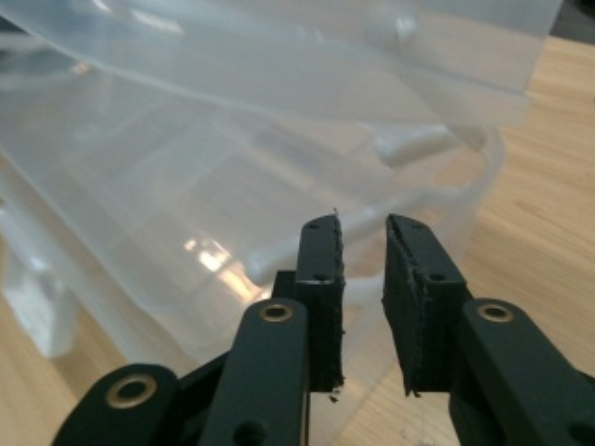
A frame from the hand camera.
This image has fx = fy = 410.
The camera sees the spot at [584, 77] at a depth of 35.8cm.
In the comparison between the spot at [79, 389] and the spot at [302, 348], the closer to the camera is the spot at [302, 348].
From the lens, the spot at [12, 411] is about 25.3cm away.
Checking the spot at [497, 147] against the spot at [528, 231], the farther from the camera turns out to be the spot at [497, 147].
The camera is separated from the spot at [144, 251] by 31.4cm.
